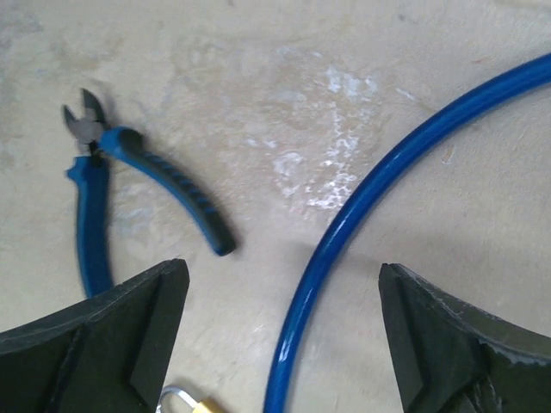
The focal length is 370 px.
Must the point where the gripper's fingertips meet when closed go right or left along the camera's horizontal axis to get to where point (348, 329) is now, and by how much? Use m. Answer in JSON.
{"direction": "right", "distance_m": 0.036}

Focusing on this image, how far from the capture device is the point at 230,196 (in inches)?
8.71

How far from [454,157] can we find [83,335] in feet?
0.534

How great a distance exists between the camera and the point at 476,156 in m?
0.166

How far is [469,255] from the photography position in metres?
0.167

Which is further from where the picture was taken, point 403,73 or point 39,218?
point 39,218

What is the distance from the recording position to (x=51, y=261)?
0.285 metres

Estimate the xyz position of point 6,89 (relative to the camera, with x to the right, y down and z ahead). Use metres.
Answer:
(-0.213, -0.093, 0.308)

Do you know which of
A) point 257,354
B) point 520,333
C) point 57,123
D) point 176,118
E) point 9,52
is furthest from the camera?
point 9,52

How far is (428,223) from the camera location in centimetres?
17.5

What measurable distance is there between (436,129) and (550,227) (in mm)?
66

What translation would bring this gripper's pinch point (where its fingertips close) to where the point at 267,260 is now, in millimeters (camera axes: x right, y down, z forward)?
(-7, 5, 62)

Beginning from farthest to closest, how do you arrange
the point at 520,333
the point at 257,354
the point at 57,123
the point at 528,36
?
the point at 57,123 > the point at 257,354 > the point at 528,36 > the point at 520,333

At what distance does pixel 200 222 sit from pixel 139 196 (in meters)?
0.064

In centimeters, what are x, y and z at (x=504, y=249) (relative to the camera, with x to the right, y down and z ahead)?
(10.5, 2.0, 16.1)

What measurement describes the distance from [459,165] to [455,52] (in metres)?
0.055

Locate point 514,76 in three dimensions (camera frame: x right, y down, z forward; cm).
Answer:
(10.2, -5.6, 15.0)

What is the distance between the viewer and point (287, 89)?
0.207 meters

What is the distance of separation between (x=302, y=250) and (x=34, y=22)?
0.274 metres

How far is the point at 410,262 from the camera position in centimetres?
17.8

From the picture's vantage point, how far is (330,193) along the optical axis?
0.196 meters

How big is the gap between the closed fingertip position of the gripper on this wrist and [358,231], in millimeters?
59

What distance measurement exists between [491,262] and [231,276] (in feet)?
0.455

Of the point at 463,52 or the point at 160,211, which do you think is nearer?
the point at 463,52

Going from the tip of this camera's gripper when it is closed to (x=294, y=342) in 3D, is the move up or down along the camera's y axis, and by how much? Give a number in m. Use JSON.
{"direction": "down", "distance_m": 0.047}

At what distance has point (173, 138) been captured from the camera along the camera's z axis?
23.9 cm

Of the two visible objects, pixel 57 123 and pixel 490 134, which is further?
pixel 57 123
